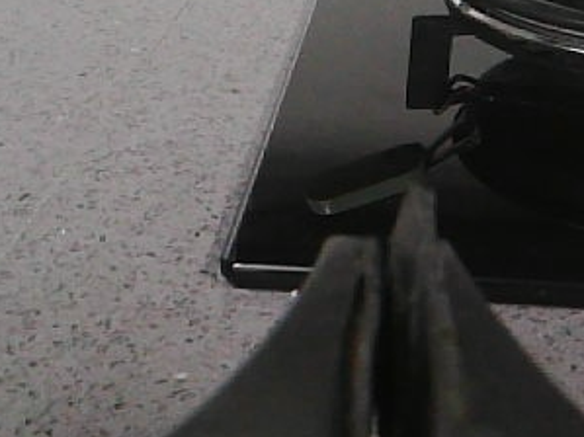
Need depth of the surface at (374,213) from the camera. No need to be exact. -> 28 centimeters
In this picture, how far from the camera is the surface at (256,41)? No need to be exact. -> 40 centimeters
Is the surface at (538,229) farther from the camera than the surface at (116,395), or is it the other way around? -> The surface at (538,229)
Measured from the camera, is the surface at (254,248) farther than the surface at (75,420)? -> Yes
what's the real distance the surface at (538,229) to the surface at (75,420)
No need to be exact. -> 13 centimeters
